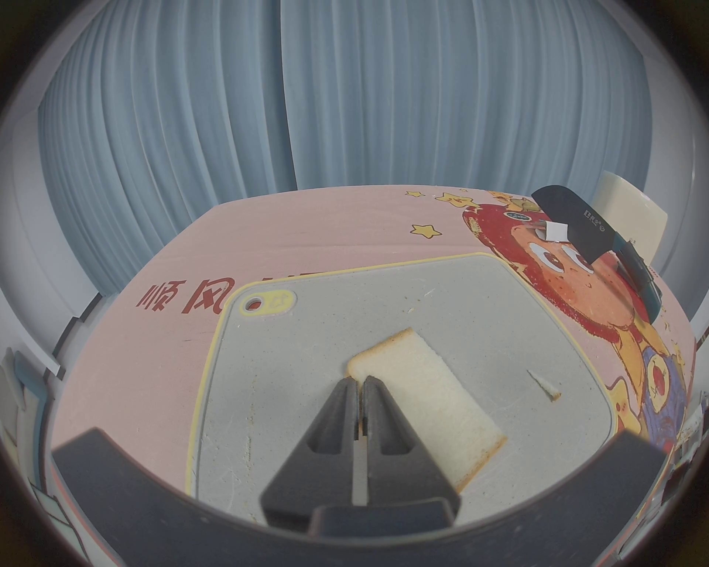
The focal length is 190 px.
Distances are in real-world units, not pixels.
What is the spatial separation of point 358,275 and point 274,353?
0.287ft

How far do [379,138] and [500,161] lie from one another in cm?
62.2

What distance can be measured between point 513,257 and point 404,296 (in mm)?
150

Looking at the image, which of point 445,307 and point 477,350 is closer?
point 477,350

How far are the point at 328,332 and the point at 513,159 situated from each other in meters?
1.24

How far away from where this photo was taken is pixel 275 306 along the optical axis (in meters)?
0.14

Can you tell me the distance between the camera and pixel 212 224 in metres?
0.30

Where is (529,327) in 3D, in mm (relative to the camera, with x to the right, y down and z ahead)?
(126, 32, 107)

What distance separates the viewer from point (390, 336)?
4.44 inches

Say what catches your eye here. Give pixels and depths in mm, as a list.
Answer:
- cutting board [296,348]: 110 mm

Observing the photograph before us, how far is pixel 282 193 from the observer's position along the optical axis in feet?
1.28

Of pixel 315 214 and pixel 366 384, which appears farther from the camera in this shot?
pixel 315 214

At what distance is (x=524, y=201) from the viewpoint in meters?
0.35

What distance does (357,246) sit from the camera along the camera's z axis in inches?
7.79

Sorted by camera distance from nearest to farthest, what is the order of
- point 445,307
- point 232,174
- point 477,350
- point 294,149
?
1. point 477,350
2. point 445,307
3. point 294,149
4. point 232,174

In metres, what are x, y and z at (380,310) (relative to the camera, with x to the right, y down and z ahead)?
(0.017, 0.018, 0.129)

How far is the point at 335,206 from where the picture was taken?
29.6 cm

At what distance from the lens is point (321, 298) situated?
0.461 ft
